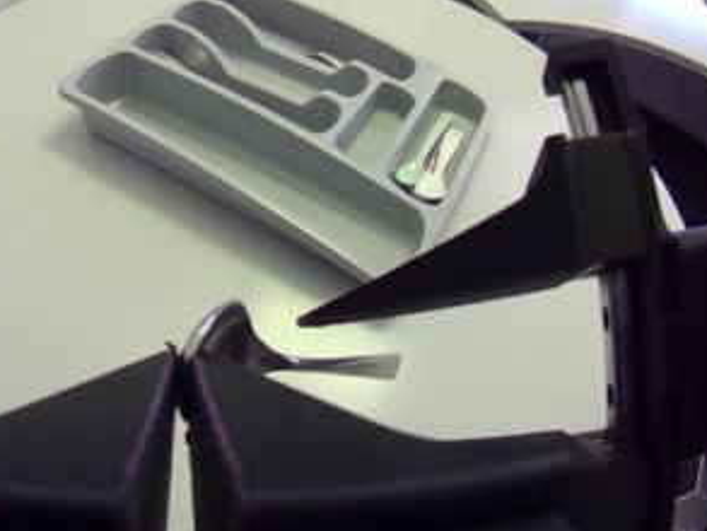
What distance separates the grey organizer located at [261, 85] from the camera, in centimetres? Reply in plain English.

Estimated at 52.3 cm.

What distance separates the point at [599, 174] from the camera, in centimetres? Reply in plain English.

Estimated at 11.8 cm.

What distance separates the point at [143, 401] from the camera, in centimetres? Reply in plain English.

Estimated at 6.8 cm.

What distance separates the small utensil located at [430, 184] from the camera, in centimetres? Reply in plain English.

Estimated at 49.9 cm.

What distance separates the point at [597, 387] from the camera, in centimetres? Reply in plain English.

Estimated at 43.7 cm.

